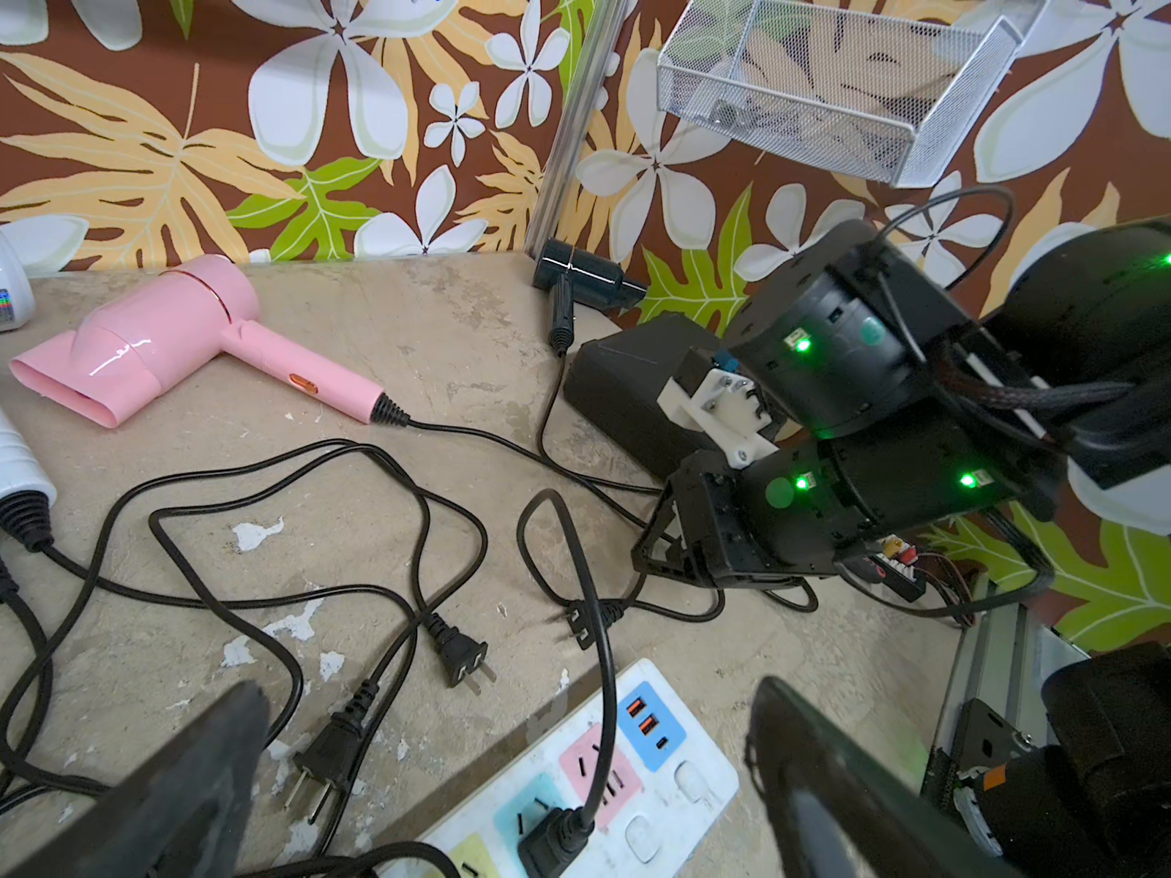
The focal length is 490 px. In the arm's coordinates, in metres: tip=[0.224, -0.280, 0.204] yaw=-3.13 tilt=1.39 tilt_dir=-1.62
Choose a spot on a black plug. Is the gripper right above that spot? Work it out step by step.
Black plug: pixel (549, 849)
Going straight down, the gripper lands: below the picture
Offset right in the picture ≈ 0.063 m
Offset up in the picture ≈ 0.019 m
Picture right, in the arm's axes = (cos(yaw), sin(yaw)) = (cos(-3.13), sin(-3.13)) = (-1.000, -0.012)
Picture up, in the arm's axes = (-sin(yaw), cos(yaw)) = (0.012, -1.000)
Move = offset right · picture right + offset up · picture up = 0.063 · (-1.000, -0.012) + 0.019 · (0.012, -1.000) = (-0.063, -0.020) m
Target = tip + move = (0.224, -0.280) + (-0.063, -0.020) = (0.161, -0.300) m
Length of the move = √((-0.063)² + (-0.020)²) = 0.066 m
Lined up (within 0.02 m)? 0.066 ≥ 0.02, so no
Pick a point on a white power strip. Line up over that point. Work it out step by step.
White power strip: pixel (671, 788)
Going straight down, the gripper lands: below the picture
Offset right in the picture ≈ 0.139 m
Offset up in the picture ≈ 0.051 m
Picture right, in the arm's axes = (cos(yaw), sin(yaw)) = (cos(-3.13), sin(-3.13)) = (-1.000, -0.012)
Picture up, in the arm's axes = (-sin(yaw), cos(yaw)) = (0.012, -1.000)
Move = offset right · picture right + offset up · picture up = 0.139 · (-1.000, -0.012) + 0.051 · (0.012, -1.000) = (-0.138, -0.053) m
Target = tip + move = (0.224, -0.280) + (-0.138, -0.053) = (0.086, -0.333) m
Length of the move = √((-0.138)² + (-0.053)²) = 0.148 m
Already lined up (within 0.02 m)? 0.148 ≥ 0.02, so no
